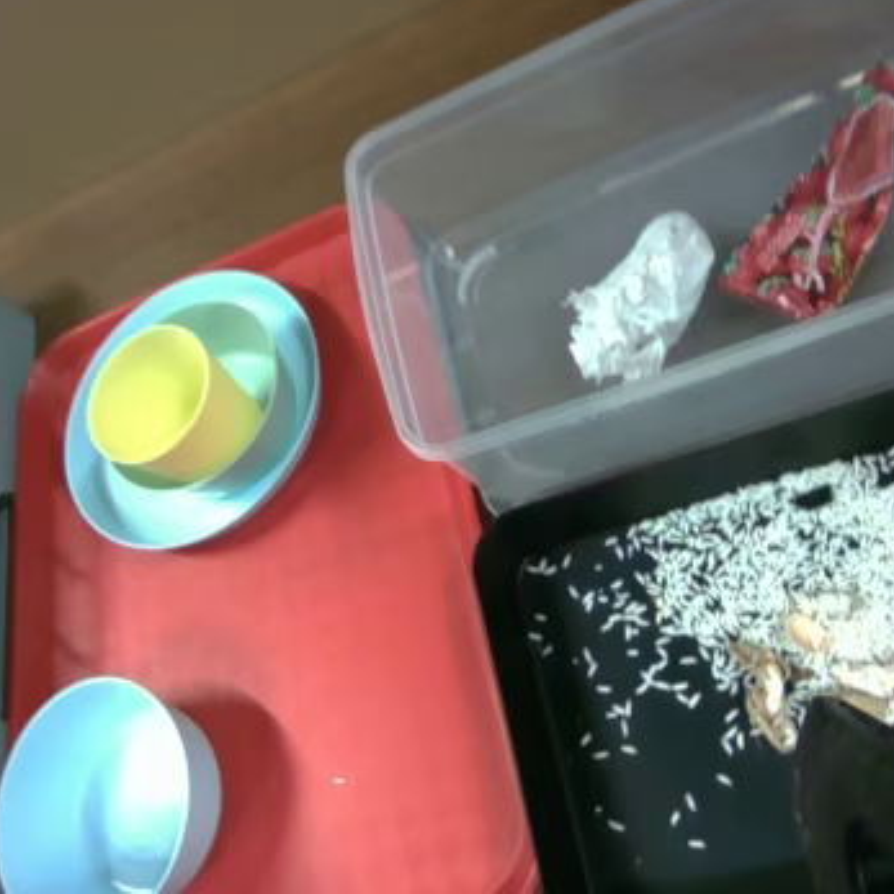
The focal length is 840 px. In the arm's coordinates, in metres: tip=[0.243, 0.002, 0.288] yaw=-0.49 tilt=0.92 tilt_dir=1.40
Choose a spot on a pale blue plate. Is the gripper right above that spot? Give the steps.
Pale blue plate: at (145, 519)
Spot straight below the gripper: (663, 788)
Gap right in the picture ≈ -0.284 m
Gap up in the picture ≈ 0.150 m
Picture right, in the arm's axes = (cos(yaw), sin(yaw)) = (cos(-0.49), sin(-0.49)) = (0.882, -0.471)
Picture up, in the arm's axes = (-sin(yaw), cos(yaw)) = (0.471, 0.882)
Move = gap right · picture right + gap up · picture up = -0.284 · (0.882, -0.471) + 0.150 · (0.471, 0.882) = (-0.180, 0.266) m
Goal = tip + move = (0.243, 0.002) + (-0.180, 0.266) = (0.063, 0.268) m
Distance to move = √((-0.180)² + 0.266²) = 0.321 m
Lined up (within 0.02 m)? 0.321 ≥ 0.02, so no
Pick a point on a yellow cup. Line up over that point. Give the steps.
Yellow cup: at (173, 418)
Spot straight below the gripper: (663, 788)
Gap right in the picture ≈ -0.206 m
Gap up in the picture ≈ 0.167 m
Picture right, in the arm's axes = (cos(yaw), sin(yaw)) = (cos(-0.49), sin(-0.49)) = (0.882, -0.471)
Picture up, in the arm's axes = (-sin(yaw), cos(yaw)) = (0.471, 0.882)
Move = gap right · picture right + gap up · picture up = -0.206 · (0.882, -0.471) + 0.167 · (0.471, 0.882) = (-0.103, 0.244) m
Goal = tip + move = (0.243, 0.002) + (-0.103, 0.244) = (0.140, 0.246) m
Distance to move = √((-0.103)² + 0.244²) = 0.265 m
Lined up before the move (within 0.02 m)? 0.265 ≥ 0.02, so no
